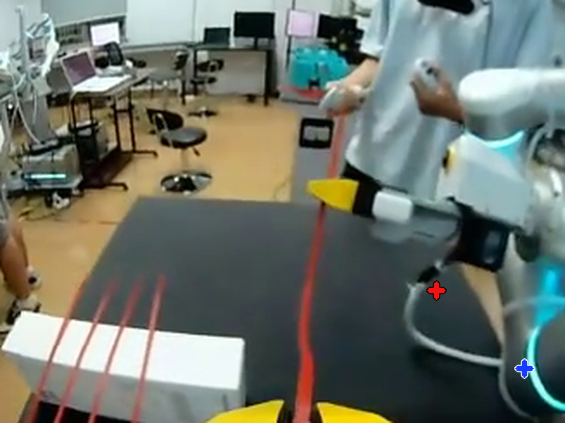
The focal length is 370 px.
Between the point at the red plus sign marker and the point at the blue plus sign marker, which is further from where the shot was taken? the point at the red plus sign marker
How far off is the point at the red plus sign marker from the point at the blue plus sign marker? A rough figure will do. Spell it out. thirty-one centimetres
